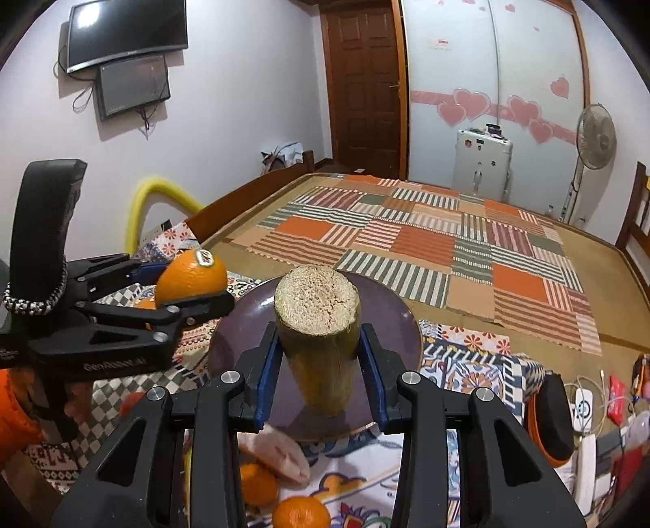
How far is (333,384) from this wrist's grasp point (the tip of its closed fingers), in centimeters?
2.6

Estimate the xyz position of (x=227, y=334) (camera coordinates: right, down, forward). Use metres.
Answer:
(-0.091, 0.065, 0.237)

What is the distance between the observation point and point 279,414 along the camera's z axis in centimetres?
17.1

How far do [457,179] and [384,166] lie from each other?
121.3cm

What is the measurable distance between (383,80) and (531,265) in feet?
7.505

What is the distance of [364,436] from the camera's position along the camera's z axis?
164 millimetres

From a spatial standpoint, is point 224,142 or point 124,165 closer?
point 124,165

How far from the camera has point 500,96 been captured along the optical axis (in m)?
1.101

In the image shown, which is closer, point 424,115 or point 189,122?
point 189,122

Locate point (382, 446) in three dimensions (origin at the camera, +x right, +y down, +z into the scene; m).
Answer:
(0.050, 0.136, 0.154)

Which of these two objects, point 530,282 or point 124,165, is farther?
point 124,165

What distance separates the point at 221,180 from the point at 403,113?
56.00 inches

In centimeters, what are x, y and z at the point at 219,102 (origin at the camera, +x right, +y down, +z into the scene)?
(-64.5, -110.6, 129.5)

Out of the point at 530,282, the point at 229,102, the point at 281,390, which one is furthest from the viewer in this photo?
the point at 229,102

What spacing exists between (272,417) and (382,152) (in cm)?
271.0

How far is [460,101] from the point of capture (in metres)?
1.309

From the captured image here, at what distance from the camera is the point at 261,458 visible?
120mm

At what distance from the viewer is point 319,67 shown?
2085mm

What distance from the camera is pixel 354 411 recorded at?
6.49 inches

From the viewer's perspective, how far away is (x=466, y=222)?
2.609ft

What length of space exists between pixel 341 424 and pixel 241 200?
93.8cm

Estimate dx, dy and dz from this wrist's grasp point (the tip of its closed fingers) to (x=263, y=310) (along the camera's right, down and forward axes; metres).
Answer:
(-0.061, 0.008, 0.143)

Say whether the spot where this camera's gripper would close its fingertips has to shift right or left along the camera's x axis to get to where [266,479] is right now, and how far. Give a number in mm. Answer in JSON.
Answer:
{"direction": "left", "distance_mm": 34}

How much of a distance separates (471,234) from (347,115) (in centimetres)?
222.6

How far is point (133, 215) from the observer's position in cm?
101.6

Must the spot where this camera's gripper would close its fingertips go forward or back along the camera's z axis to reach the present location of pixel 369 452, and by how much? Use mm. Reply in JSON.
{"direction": "forward", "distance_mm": 23}

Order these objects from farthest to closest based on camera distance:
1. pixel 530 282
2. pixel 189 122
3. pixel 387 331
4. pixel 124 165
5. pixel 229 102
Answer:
pixel 229 102 → pixel 189 122 → pixel 124 165 → pixel 530 282 → pixel 387 331
